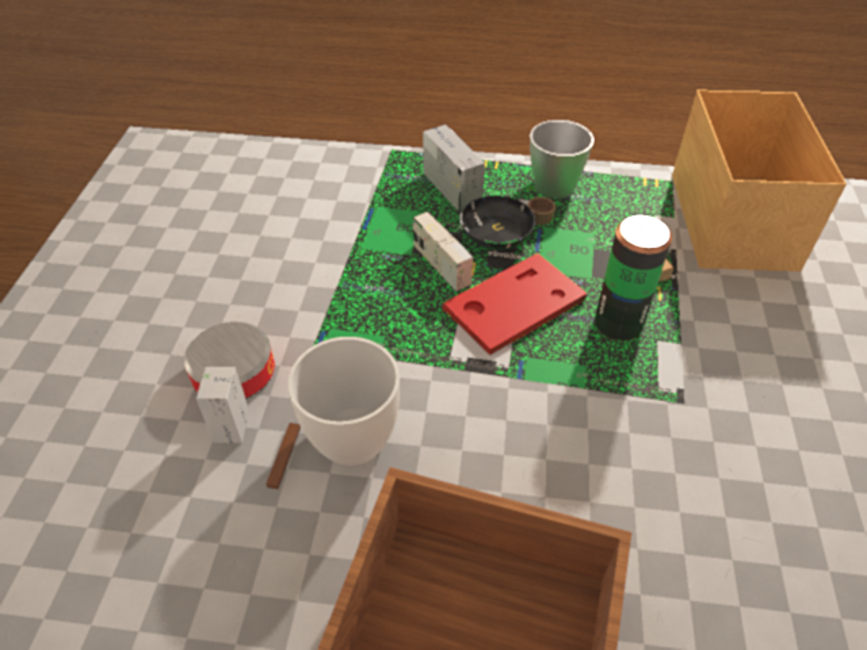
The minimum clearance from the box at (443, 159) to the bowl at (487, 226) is 1.4cm.
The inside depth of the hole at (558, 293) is 0.5cm.
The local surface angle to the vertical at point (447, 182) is 0°.
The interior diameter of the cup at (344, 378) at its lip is 9.0cm.
